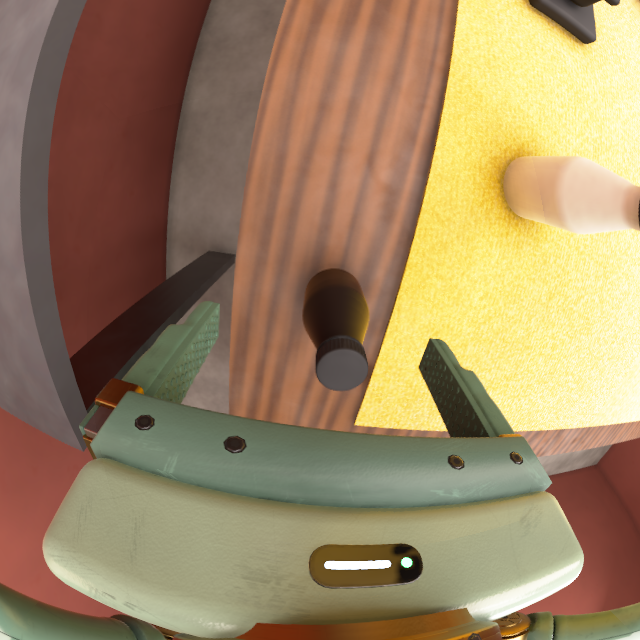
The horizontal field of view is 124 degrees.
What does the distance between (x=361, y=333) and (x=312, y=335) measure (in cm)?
3.3

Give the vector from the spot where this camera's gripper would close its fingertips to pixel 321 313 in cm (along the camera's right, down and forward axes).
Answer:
(-0.2, -1.3, 4.4)

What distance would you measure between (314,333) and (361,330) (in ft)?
0.101

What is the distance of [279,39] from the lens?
16.9 centimetres

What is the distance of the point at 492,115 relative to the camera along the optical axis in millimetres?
187

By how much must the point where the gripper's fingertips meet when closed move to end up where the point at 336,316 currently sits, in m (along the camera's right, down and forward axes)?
(0.008, -0.011, 0.037)

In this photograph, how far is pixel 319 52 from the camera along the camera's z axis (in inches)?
6.91

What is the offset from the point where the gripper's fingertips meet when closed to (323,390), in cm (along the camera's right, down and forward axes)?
(0.1, 6.8, 16.8)

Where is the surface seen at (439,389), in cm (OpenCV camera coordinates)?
(5.7, 3.3, 13.0)

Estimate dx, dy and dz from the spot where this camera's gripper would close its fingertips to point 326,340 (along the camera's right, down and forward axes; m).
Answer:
(0.001, 0.003, 0.018)

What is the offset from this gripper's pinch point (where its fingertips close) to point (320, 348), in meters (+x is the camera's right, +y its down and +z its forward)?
(-0.002, 0.007, 0.016)

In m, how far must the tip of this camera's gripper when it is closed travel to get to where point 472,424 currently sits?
0.084

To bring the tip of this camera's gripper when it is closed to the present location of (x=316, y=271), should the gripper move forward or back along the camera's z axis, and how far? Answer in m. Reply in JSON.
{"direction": "forward", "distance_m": 0.109}

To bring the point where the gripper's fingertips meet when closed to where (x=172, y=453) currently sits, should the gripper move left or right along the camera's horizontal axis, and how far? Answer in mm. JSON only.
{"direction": "left", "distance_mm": 31}

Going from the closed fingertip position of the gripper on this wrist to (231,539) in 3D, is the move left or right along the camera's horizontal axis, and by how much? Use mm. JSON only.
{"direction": "left", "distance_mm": 17}

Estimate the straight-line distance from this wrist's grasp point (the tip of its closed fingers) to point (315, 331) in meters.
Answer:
0.041

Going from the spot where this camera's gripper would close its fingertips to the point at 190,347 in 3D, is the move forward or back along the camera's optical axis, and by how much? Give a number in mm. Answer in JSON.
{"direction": "back", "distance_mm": 45}

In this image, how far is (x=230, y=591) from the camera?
0.092 feet

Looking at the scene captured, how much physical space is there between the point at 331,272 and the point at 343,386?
11.0cm

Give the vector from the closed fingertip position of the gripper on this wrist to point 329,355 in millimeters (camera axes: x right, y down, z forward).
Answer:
(2, 10, 6)
